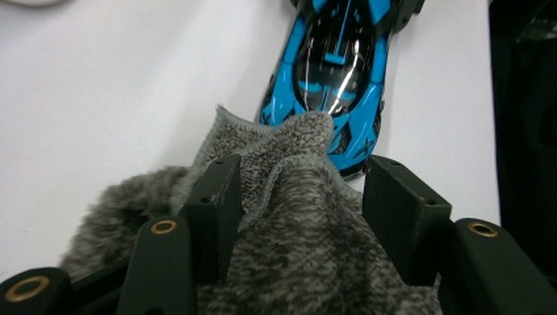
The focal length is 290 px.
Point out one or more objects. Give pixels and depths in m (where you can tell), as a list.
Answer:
- car [340,72]: 0.174 m
- cloth [302,242]

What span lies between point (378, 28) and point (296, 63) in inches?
2.26

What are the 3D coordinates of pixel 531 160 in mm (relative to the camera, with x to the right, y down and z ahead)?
(208, 2, 233)

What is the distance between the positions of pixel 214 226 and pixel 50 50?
21.5cm

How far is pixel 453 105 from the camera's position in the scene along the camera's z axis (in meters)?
0.191

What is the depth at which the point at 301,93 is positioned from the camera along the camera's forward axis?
0.567 ft

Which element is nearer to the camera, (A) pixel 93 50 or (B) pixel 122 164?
(B) pixel 122 164

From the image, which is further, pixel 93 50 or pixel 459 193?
pixel 93 50

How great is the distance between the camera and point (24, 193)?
16.3 cm

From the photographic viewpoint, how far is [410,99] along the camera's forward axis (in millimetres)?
192

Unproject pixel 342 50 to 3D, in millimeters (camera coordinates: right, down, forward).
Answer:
(40, -67, 178)

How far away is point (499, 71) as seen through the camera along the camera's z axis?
308 millimetres

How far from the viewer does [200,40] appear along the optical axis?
0.206 m

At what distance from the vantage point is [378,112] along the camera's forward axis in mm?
165

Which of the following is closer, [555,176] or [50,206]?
[50,206]

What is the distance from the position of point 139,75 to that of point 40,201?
0.097m

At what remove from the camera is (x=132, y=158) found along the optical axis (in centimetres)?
17.2

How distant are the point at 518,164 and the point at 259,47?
0.235 m
